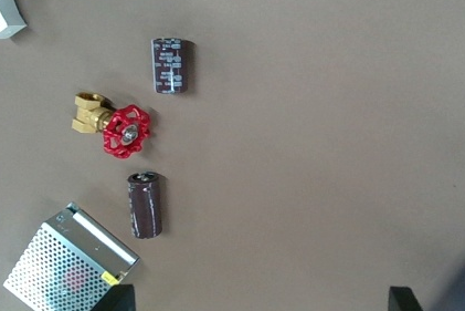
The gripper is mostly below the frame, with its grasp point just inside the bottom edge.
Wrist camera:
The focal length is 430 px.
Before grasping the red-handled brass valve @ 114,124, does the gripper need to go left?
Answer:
yes
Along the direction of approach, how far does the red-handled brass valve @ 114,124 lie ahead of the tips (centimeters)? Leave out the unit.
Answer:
22.1
